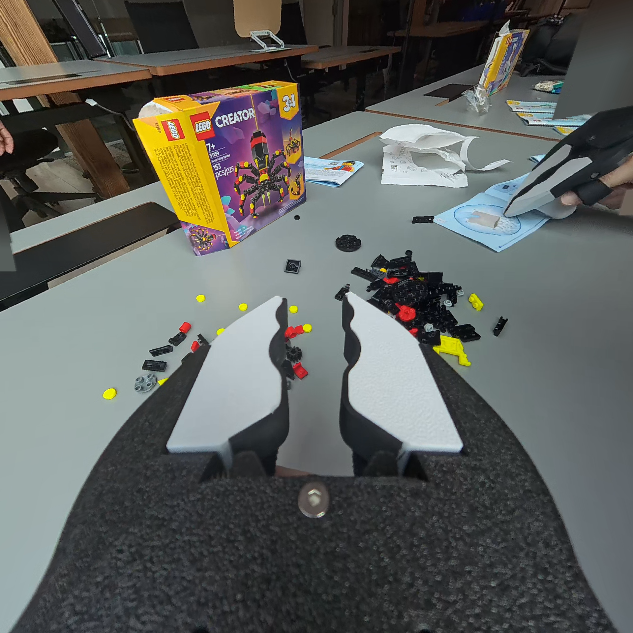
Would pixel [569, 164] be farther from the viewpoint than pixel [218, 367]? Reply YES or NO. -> YES.
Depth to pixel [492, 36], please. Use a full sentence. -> From where the picture was taken, pixel [492, 36] is about 3853 millimetres away.
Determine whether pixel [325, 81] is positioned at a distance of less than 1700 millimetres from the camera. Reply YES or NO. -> NO.
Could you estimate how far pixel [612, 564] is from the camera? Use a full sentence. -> The distance from the camera to pixel [612, 564] is 138 millimetres.
